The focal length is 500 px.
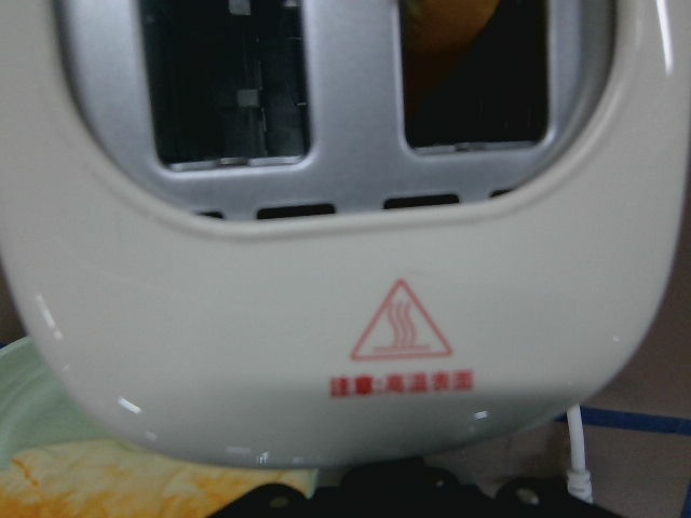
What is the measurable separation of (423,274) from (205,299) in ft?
0.12

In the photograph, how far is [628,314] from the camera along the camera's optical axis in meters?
0.09

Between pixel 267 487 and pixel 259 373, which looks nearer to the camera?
pixel 259 373

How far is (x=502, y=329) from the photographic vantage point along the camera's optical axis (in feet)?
0.29

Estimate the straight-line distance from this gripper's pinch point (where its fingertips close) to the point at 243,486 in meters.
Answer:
0.09

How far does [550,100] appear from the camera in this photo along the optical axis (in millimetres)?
88

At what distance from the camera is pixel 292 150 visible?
102mm

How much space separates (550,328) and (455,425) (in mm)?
25

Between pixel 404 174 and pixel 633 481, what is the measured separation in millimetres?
283

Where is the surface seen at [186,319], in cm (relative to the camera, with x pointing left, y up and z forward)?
(2.8, -1.1, 8.4)

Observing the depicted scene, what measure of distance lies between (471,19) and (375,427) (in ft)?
0.23

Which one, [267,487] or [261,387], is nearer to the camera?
[261,387]

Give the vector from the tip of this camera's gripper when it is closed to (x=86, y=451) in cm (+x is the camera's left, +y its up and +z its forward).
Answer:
(12.8, -2.7, 6.1)

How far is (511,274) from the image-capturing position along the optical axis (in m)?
0.09

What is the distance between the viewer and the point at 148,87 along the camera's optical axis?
82 mm

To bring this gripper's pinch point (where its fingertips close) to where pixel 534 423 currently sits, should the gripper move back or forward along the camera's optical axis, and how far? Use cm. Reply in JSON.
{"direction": "back", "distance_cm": 6.4}

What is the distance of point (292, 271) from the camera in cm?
8.4

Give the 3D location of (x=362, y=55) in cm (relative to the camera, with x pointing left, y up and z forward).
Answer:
(-0.2, 3.4, 8.4)

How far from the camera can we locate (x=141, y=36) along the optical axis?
0.266 ft

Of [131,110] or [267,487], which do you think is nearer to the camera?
[131,110]

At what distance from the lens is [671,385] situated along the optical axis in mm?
273

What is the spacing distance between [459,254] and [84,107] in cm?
6.6

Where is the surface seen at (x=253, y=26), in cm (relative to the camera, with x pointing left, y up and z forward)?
(2.1, 5.0, 10.9)

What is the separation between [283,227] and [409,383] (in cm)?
3.5

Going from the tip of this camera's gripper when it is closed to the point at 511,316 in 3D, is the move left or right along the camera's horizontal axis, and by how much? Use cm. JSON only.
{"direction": "right", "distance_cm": 1.8}
